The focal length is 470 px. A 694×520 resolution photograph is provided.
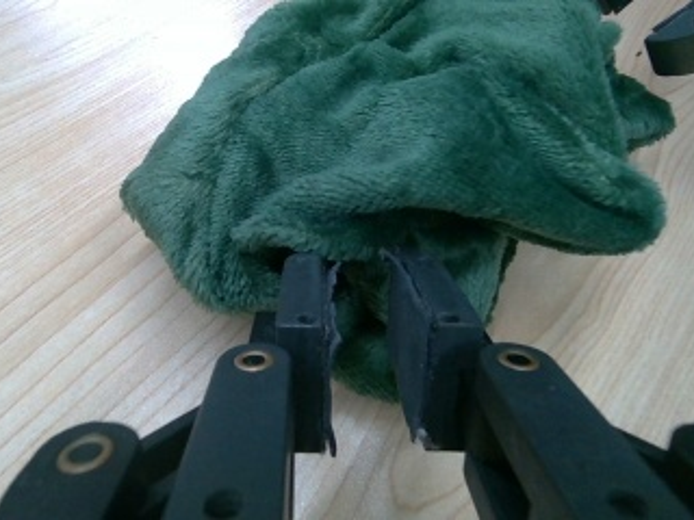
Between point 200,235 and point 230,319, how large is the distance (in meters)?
0.041

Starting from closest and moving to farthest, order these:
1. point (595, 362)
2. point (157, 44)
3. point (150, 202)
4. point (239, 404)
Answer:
point (239, 404)
point (150, 202)
point (595, 362)
point (157, 44)

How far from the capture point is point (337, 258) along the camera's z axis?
95 mm

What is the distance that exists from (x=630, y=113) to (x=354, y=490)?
0.138m

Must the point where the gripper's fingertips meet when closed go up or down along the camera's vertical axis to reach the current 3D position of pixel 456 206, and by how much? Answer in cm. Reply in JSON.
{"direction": "up", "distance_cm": 1.9}

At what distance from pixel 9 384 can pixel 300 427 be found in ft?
0.360

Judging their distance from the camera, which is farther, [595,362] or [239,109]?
[595,362]

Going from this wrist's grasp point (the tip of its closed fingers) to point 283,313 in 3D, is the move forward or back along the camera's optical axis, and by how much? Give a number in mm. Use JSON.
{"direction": "back", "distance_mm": 36}

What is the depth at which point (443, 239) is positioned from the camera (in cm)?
11.1

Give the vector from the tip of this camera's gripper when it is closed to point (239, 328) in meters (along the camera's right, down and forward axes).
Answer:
(-0.035, 0.014, 0.033)

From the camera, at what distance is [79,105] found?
19.5 centimetres

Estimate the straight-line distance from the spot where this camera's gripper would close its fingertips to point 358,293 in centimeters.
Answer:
0.8

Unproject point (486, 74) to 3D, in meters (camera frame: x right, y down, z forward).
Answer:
(0.035, -0.046, 0.121)

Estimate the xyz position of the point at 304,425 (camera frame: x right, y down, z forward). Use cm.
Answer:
(-0.7, 2.8, 7.8)

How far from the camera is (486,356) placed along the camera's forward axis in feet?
0.240

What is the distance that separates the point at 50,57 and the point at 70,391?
0.165 metres

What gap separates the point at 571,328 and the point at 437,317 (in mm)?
94

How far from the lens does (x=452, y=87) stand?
11.5 cm

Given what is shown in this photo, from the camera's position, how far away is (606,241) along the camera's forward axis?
11.0 centimetres

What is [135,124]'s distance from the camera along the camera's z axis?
7.47 inches

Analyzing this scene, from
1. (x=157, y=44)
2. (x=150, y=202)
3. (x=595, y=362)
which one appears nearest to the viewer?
(x=150, y=202)

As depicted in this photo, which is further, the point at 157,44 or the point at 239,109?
the point at 157,44

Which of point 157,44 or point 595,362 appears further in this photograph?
point 157,44

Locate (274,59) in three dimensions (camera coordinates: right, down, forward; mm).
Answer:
(-22, -60, 140)

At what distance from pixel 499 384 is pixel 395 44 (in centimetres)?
11.3

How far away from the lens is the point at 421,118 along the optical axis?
11.0 centimetres

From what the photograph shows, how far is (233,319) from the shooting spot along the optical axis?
0.486 feet
